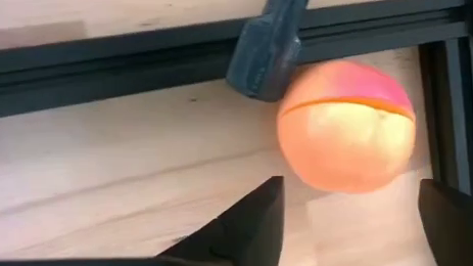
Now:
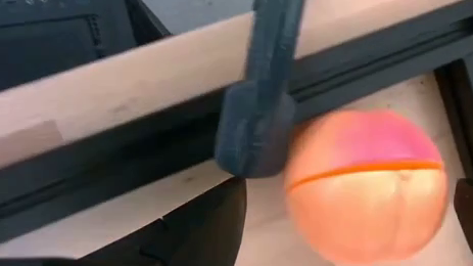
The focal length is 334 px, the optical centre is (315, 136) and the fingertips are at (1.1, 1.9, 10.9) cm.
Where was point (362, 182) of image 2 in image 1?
[348, 112]
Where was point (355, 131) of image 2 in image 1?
[349, 73]
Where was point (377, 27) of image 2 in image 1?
out of view
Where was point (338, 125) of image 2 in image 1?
[335, 68]
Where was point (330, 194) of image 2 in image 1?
[320, 118]
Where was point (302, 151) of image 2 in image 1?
[300, 86]
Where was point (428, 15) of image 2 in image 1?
out of view
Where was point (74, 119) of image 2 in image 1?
[102, 21]
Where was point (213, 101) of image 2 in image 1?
[231, 29]
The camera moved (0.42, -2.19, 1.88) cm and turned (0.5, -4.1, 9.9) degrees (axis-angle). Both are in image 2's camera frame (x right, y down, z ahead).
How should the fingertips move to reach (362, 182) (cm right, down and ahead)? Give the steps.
In image 1: (348, 112)
Lens distortion: small
Corrected for the turn = (348, 112) rotated by (-0.5, 4.1, -9.9) degrees = (368, 107)
Disparity in y = 107 - 182 = -75 px
Pixels from centre = 107 - 136 = -29 px
Depth = (focal length * move down - pixels from centre * move ahead) / disparity = (334 * (-2.19) - (-29) * 1.88) / (-75) = (-731.46 - (-54.52)) / (-75) = -676.94 / (-75) = 9.0 cm
Right of the camera = (x - centre x) * depth / focal length = (362 - 315) * 9.0 / 334 = 1.3 cm
Down from the camera = (y - centre y) * depth / focal length = (182 - 136) * 9.0 / 334 = 1.2 cm
From the fingertips = (right, down, depth) - fingertips = (1.3, 1.2, 9.0) - (1.1, 1.9, 10.9) = (0.2, -0.7, -1.9) cm
Would closing now pinch that exact spot? maybe
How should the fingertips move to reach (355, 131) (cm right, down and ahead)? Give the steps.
In image 1: (349, 73)
Lens distortion: small
Corrected for the turn = (349, 73) rotated by (-0.5, 4.1, -9.9) degrees = (362, 68)
Disparity in y = 68 - 131 = -63 px
Pixels from centre = 68 - 136 = -68 px
Depth = (focal length * move down - pixels from centre * move ahead) / disparity = (334 * (-2.19) - (-68) * 1.88) / (-63) = (-731.46 - (-127.84)) / (-63) = -603.62 / (-63) = 9.6 cm
Right of the camera = (x - centre x) * depth / focal length = (355 - 315) * 9.6 / 334 = 1.1 cm
Down from the camera = (y - centre y) * depth / focal length = (131 - 136) * 9.6 / 334 = -0.1 cm
From the fingertips = (right, down, depth) - fingertips = (1.1, -0.1, 9.6) - (1.1, 1.9, 10.9) = (0.0, -2.0, -1.3) cm
Would closing now pinch that exact spot? no
